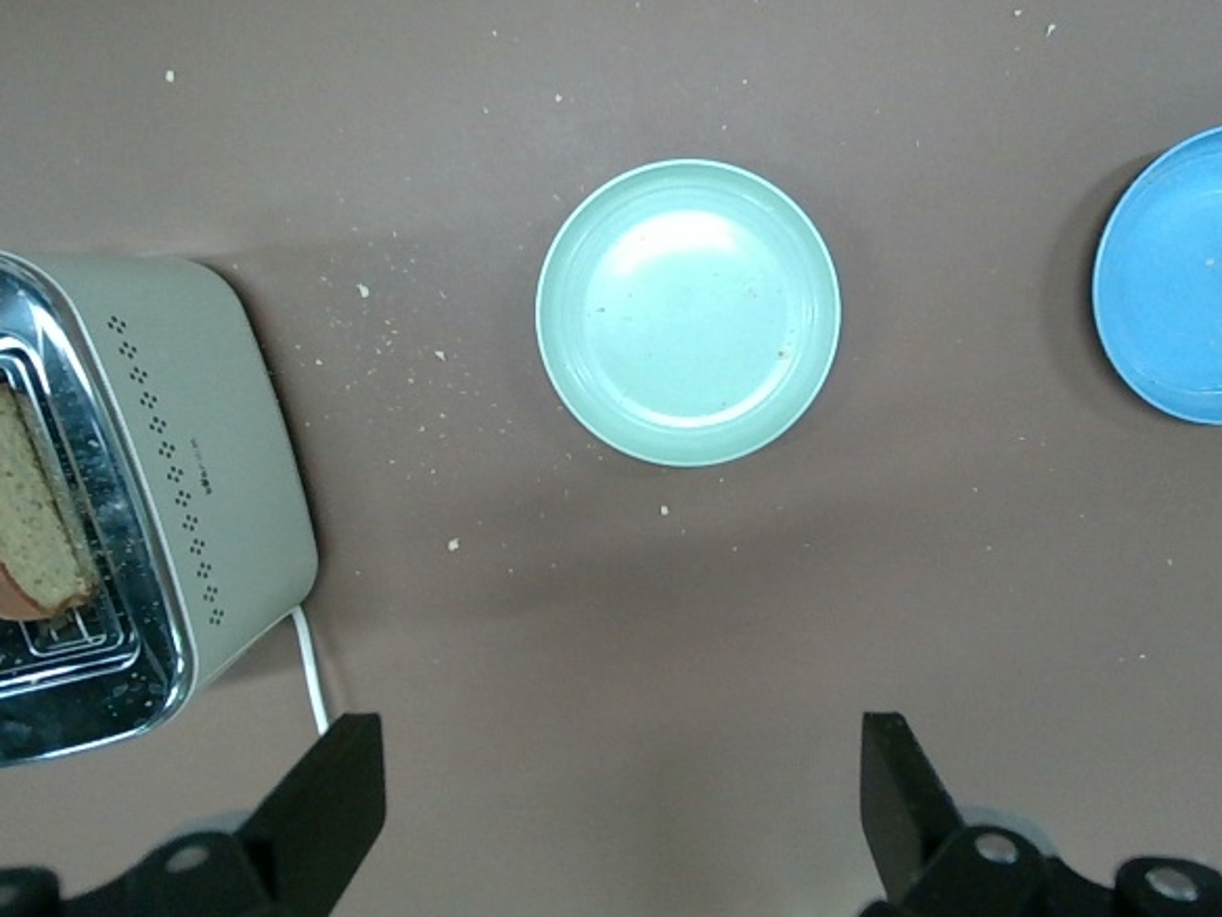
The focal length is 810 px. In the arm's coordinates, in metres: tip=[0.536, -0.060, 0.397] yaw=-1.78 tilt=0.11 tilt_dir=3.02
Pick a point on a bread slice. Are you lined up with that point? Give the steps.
Bread slice: pixel (44, 570)
Going straight down, the gripper lands at: (655, 399)
Gap right in the image ≈ -0.274 m
Gap up in the image ≈ -0.038 m
Image right, in the arm's axes = (cos(yaw), sin(yaw)) = (cos(-1.78), sin(-1.78)) = (-0.208, -0.978)
Image up, in the arm's axes = (-sin(yaw), cos(yaw)) = (0.978, -0.208)
Move = gap right × image right + gap up × image up = -0.274 × (-0.208, -0.978) + (-0.038) × (0.978, -0.208) = (0.020, 0.276) m
Target = tip + move = (0.536, -0.060) + (0.020, 0.276) = (0.556, 0.216) m
Length of the move = √(0.020² + 0.276²) = 0.277 m
Lined up (within 0.02 m)? 0.277 ≥ 0.02, so no
